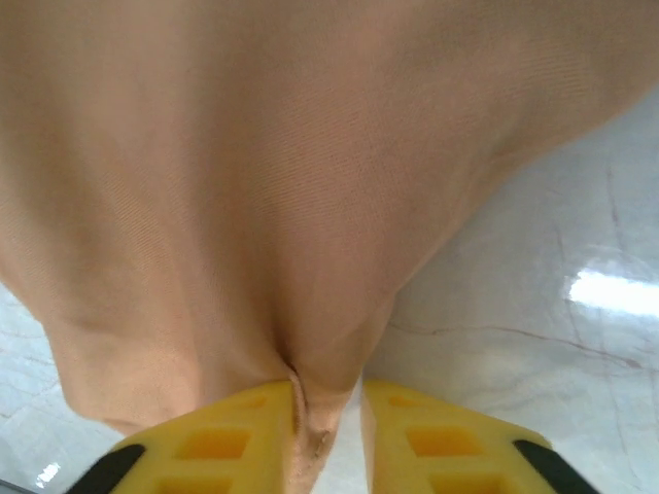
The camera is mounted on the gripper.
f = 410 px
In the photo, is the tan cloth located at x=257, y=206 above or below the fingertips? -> In the photo, the tan cloth located at x=257, y=206 is above the fingertips.
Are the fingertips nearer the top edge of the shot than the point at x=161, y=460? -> Yes.
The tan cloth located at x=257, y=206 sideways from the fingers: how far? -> Just about 0.5 in left.
